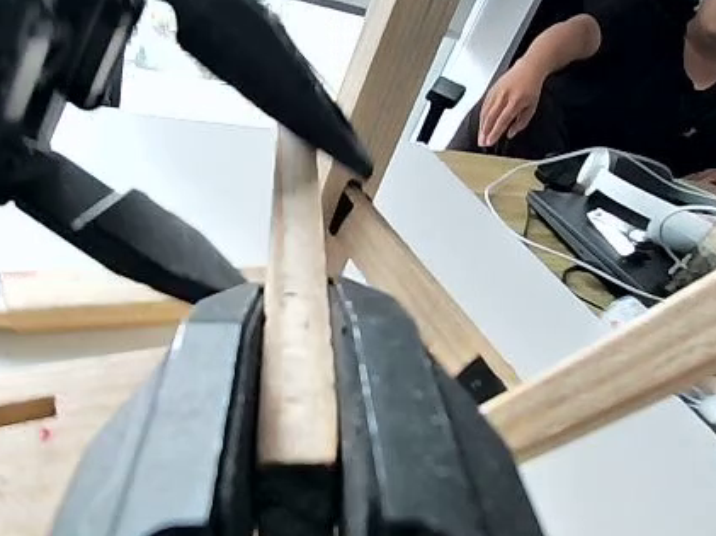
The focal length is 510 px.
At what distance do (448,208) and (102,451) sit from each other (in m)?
0.600

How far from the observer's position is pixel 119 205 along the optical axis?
15.4 centimetres

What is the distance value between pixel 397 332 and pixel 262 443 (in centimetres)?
2.5

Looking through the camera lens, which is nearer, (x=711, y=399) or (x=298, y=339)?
(x=298, y=339)

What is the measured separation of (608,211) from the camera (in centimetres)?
73.5

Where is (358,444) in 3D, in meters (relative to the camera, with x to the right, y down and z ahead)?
(0.000, 0.022, 0.064)

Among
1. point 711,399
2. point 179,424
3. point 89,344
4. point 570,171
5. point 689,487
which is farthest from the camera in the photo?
point 570,171

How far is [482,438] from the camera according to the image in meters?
0.067

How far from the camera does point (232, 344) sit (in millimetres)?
75

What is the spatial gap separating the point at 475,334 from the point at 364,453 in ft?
0.460

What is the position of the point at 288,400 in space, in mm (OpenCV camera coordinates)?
(-11, 20, 77)

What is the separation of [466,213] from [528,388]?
20.09 inches

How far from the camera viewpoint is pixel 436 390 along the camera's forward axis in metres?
0.070

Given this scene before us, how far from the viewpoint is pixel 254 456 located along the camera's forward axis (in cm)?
7.1

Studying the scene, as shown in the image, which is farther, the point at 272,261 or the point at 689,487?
the point at 689,487

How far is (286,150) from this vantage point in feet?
0.454

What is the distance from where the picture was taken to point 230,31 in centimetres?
12.4

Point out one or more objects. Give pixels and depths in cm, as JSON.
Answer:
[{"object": "thin wooden crossbar", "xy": [298, 264], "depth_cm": 10.2}]
